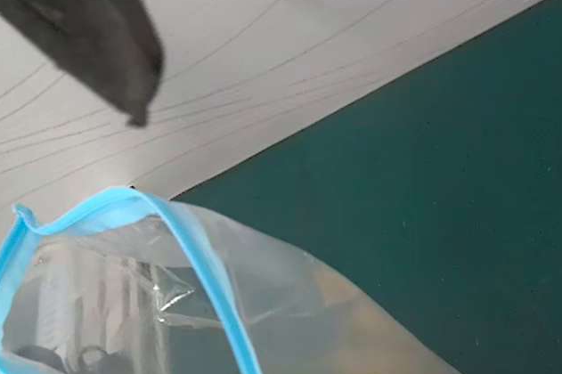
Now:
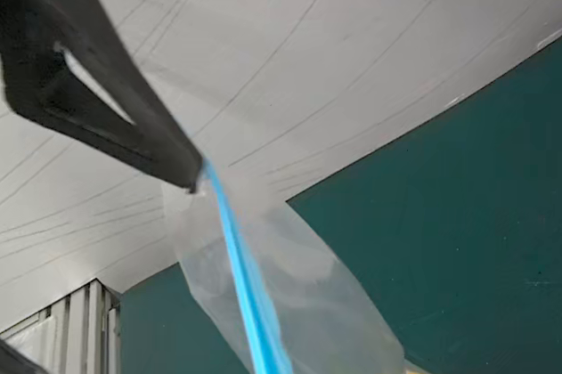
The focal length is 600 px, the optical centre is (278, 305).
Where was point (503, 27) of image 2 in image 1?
out of view
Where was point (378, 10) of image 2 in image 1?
out of view
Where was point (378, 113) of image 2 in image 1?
[452, 8]
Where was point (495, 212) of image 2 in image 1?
out of view
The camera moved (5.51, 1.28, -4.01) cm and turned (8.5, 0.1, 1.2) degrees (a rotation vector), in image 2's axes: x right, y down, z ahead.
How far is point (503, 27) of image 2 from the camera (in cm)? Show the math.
Match in image 1: out of view, so can't triangulate
Depth ≈ 63.9 cm
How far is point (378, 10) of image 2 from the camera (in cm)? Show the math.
Match in image 1: out of view, so can't triangulate
Depth ≈ 60.3 cm
